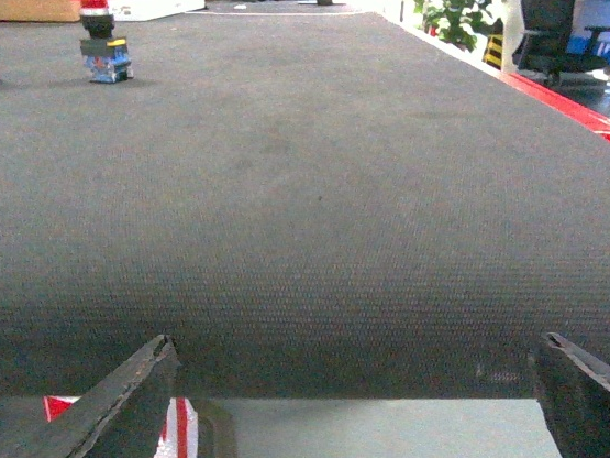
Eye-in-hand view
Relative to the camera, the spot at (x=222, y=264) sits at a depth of 19.0 centimeters.
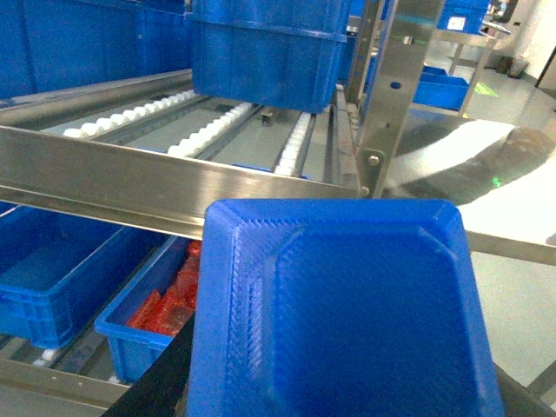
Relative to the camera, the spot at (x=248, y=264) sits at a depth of 6.8 centimeters.
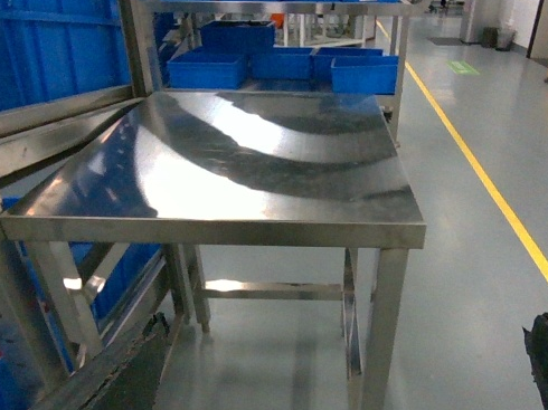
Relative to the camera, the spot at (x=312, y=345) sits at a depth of 143.1 centimeters.
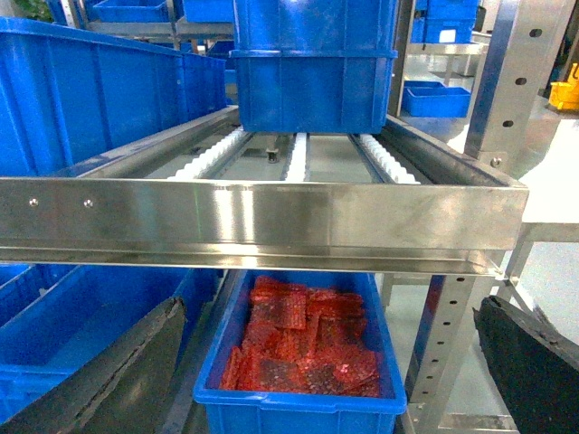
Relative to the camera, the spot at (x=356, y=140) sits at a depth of 83.5 centimeters.
